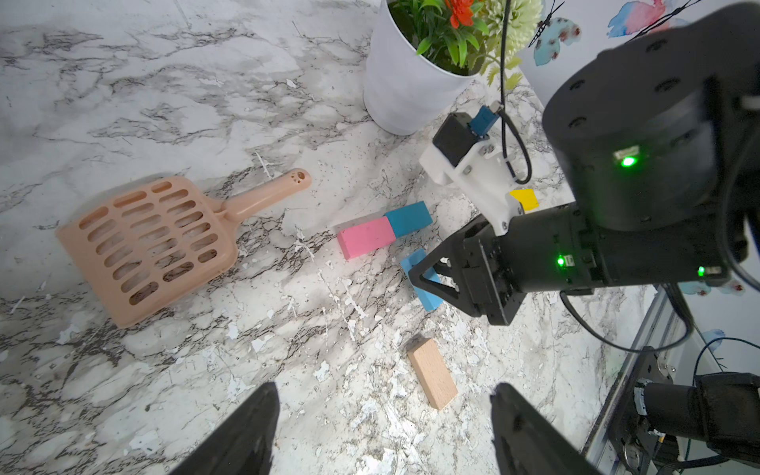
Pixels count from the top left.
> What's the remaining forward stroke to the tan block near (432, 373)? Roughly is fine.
13 cm
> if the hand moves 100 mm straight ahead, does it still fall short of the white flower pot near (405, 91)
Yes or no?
yes
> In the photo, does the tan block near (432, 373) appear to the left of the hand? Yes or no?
no
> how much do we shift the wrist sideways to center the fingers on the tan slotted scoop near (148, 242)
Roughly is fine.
left: 18 cm
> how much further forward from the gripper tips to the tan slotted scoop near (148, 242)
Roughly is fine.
12 cm
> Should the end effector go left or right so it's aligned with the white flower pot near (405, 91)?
right
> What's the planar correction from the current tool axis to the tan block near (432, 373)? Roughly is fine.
right: 5 cm; down: 15 cm
